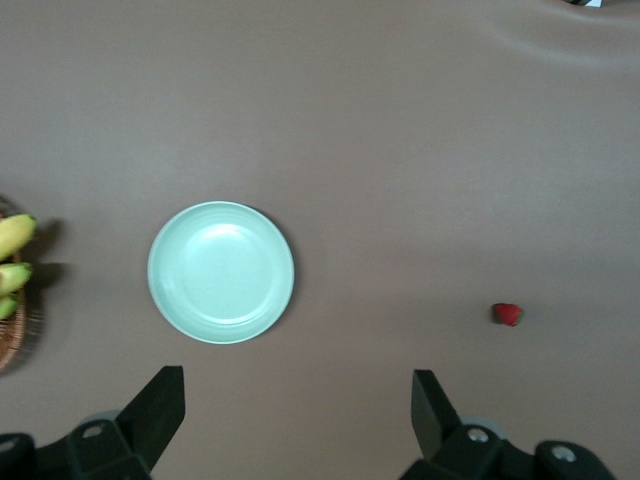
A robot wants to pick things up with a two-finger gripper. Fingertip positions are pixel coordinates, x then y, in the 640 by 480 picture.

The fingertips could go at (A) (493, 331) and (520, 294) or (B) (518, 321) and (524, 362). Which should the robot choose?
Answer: A

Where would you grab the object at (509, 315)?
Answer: [[498, 328], [515, 298]]

